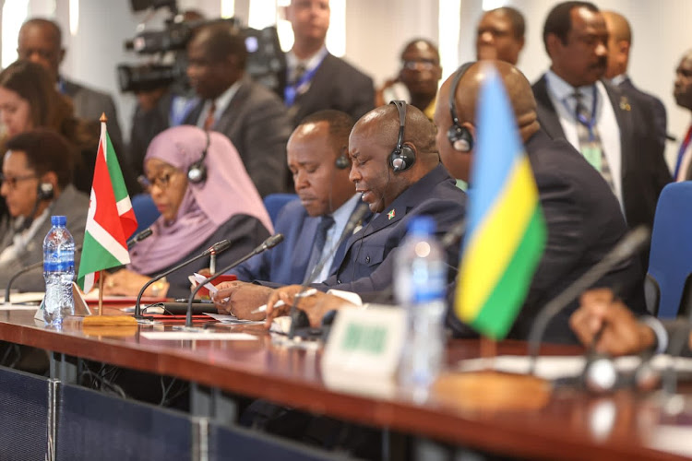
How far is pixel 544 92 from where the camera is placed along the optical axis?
8.84 m

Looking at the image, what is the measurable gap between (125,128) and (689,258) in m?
9.33

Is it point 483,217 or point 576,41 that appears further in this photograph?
point 576,41

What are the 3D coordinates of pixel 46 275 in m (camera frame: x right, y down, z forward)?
(-0.88, 0.13, 5.99)

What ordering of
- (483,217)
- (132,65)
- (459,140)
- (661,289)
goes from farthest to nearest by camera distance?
(132,65), (661,289), (459,140), (483,217)

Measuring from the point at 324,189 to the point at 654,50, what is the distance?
4043mm

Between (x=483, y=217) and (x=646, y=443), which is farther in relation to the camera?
(x=483, y=217)

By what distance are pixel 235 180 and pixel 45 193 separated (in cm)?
96

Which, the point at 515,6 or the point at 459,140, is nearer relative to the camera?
the point at 459,140

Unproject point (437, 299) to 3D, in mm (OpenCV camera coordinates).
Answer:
(155, 116, 3443)

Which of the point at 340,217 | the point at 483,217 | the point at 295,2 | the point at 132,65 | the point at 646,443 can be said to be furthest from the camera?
the point at 132,65

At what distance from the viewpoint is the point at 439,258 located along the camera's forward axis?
343cm

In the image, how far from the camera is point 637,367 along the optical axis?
3244mm

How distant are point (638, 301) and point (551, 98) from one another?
13.4 ft

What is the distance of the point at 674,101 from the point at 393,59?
9.96 feet

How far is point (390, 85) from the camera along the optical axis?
37.8 ft

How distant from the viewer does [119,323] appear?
531 cm

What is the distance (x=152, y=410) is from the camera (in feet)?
13.9

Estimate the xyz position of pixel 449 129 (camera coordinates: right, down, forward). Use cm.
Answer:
(25, -24, 493)

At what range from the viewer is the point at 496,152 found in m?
3.17

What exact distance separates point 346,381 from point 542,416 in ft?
1.91

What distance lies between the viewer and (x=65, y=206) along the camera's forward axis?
903 cm

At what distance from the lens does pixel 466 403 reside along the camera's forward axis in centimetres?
286
